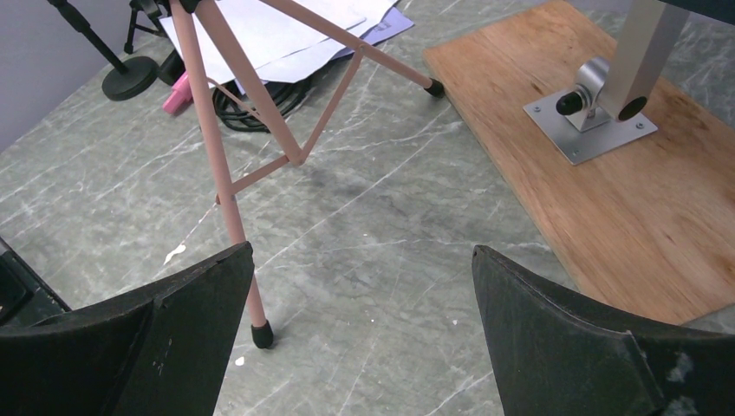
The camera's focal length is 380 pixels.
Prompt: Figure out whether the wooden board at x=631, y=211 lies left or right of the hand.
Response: right

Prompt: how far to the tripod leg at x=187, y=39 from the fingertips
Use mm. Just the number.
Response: 230

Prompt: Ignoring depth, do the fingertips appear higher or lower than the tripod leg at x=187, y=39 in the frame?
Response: lower

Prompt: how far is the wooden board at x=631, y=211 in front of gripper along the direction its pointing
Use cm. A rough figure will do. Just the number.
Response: 14

